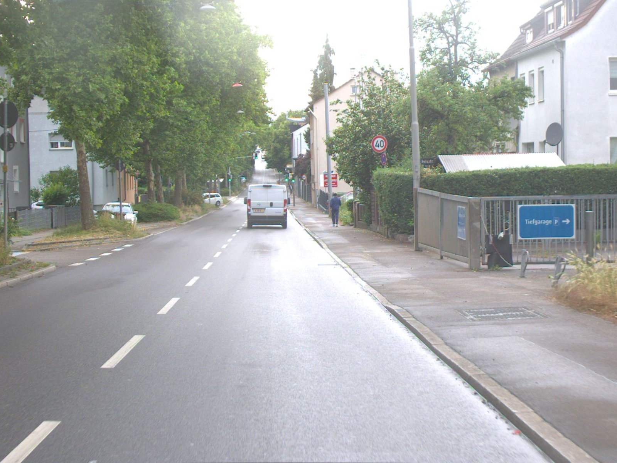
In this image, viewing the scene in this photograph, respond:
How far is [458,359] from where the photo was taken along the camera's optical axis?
12751 millimetres

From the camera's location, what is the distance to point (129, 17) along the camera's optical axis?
47.0m

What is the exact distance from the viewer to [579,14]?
50747 mm

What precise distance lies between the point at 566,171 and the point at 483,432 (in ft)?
107

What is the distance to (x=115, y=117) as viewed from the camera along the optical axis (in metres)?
47.1

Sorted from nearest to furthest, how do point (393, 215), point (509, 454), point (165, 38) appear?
point (509, 454) < point (393, 215) < point (165, 38)

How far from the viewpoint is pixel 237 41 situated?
79.8m

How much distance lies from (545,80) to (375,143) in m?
7.46

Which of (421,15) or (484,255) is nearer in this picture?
(484,255)

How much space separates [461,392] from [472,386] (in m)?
0.31

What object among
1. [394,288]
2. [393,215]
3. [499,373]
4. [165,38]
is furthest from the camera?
[165,38]

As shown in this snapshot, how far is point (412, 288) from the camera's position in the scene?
75.5ft

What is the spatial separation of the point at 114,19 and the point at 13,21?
1521cm

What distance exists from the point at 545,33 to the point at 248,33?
23254mm

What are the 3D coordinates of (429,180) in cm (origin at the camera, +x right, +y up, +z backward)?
(379, 160, -4157)

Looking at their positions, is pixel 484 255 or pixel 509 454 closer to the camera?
pixel 509 454

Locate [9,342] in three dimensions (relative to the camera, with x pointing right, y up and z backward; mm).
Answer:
(-3301, -1215, -14555)

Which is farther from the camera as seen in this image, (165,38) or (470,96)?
(165,38)

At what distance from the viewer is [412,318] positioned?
17144mm

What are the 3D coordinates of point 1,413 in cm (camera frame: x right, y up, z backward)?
(-228, -134, -978)

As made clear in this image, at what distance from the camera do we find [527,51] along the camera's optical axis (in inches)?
2320

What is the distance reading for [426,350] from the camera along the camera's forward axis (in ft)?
46.6

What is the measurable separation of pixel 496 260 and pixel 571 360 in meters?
15.6
